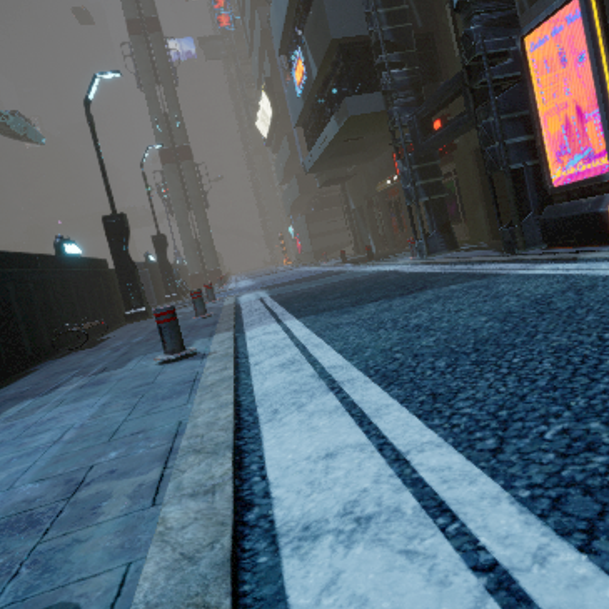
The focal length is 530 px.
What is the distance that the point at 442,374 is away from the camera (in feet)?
9.87

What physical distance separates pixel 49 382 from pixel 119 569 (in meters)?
5.66

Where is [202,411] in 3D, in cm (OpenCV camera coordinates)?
(-61, 66, 351)

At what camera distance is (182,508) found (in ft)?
6.96

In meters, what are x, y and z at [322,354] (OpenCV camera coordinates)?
(0.18, 0.41, 4.46)

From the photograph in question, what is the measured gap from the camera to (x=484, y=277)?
22.5 feet

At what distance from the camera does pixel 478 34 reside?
324 inches

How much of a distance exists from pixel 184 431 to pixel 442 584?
7.23 ft

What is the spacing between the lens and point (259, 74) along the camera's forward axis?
45686mm

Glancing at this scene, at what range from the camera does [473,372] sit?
9.47 ft

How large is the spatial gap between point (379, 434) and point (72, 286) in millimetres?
11603

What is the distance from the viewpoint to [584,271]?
17.7 feet

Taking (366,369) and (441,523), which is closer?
(441,523)

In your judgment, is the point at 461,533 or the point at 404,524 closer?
the point at 461,533

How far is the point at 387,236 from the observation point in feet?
76.2

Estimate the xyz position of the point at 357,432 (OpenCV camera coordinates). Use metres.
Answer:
(0.26, 0.58, 2.46)

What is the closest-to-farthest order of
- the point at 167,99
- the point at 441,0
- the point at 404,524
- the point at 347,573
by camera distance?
the point at 347,573, the point at 404,524, the point at 441,0, the point at 167,99

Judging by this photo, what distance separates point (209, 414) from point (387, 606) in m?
2.24

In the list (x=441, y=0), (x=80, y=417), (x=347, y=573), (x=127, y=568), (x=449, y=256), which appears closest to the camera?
(x=347, y=573)

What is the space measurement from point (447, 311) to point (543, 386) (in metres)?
2.67

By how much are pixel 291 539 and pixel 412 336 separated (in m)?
2.73

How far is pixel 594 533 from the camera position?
1301 mm

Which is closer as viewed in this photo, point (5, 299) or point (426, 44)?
point (5, 299)
